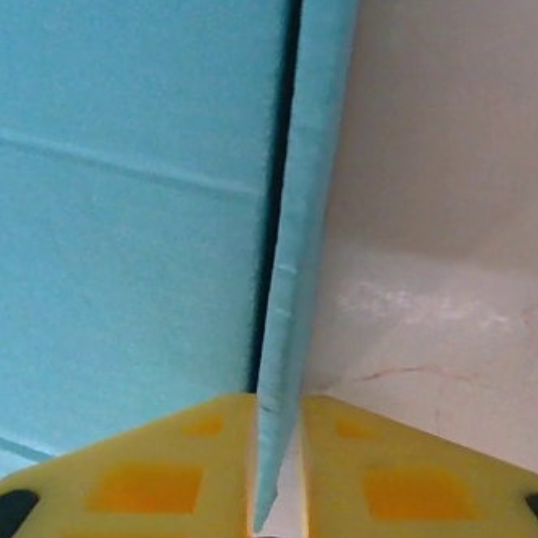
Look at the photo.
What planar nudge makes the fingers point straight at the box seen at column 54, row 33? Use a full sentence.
For the TCP to aim directly at the box seen at column 54, row 33, the required in-plane correction is 0.038 meters to the left and 0.049 meters up.
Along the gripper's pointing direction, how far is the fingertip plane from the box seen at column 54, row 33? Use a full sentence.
To be level with the box seen at column 54, row 33, the gripper must still advance 0.039 meters.
